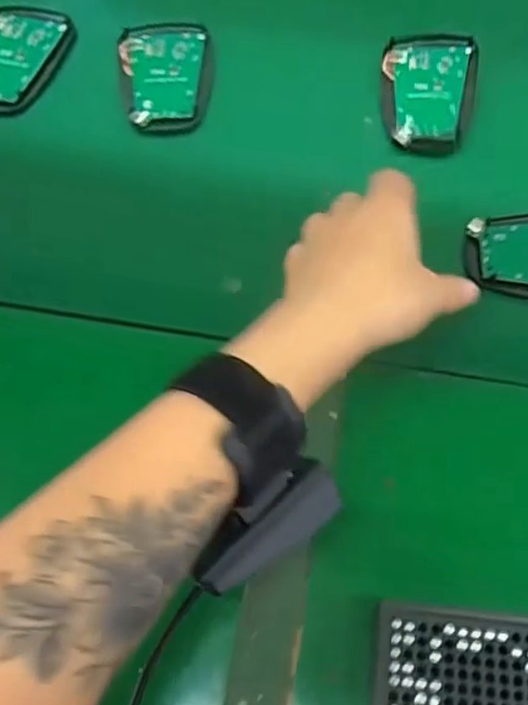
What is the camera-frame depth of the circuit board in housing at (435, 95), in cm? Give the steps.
Opposite edges: (429, 34), (429, 156)
Physical size parallel to the image plane ≈ 8.3 cm
Size in the image = 156 - 34 = 122 px
Focal length ≈ 610 px
Depth = focal length · physical size / size in the image = 610 · 8.3 / 122 = 41.5 cm
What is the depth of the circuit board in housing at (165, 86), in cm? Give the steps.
Opposite edges: (165, 23), (165, 134)
Physical size parallel to the image plane ≈ 7.7 cm
Size in the image = 134 - 23 = 111 px
Depth = focal length · physical size / size in the image = 610 · 7.7 / 111 = 42.3 cm
